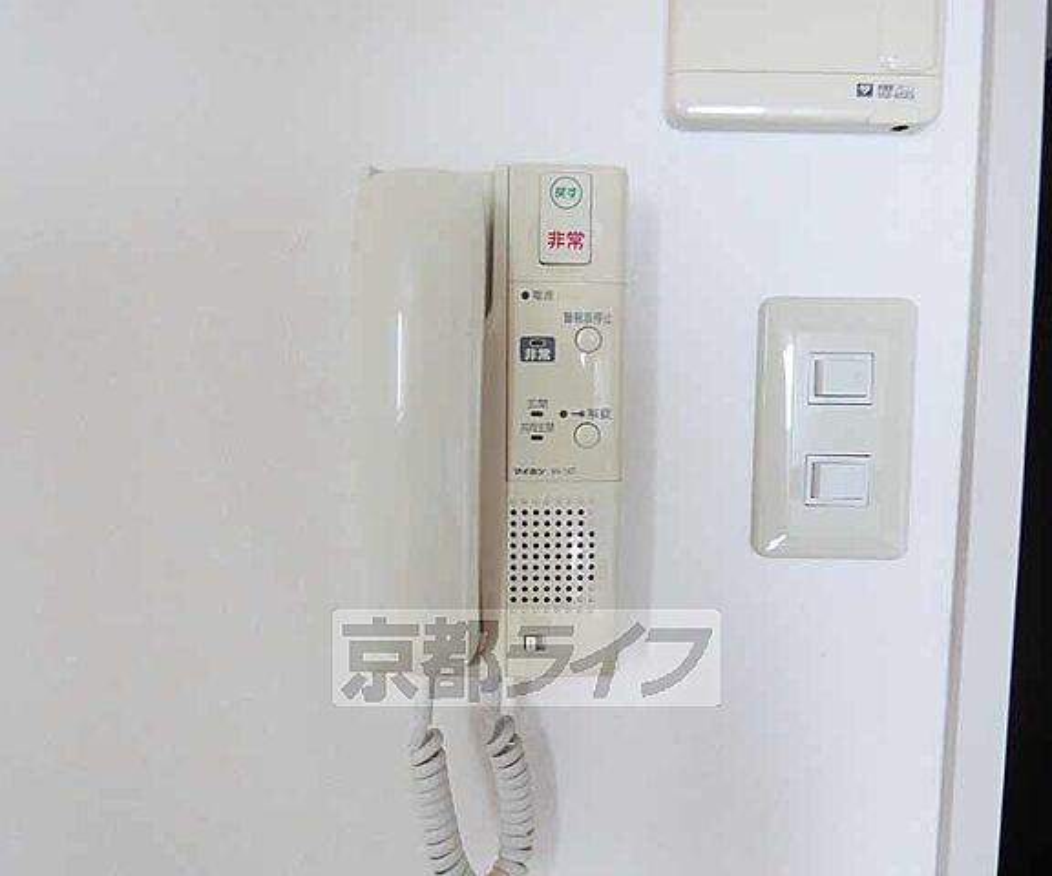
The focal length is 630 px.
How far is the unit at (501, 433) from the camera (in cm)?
25.7
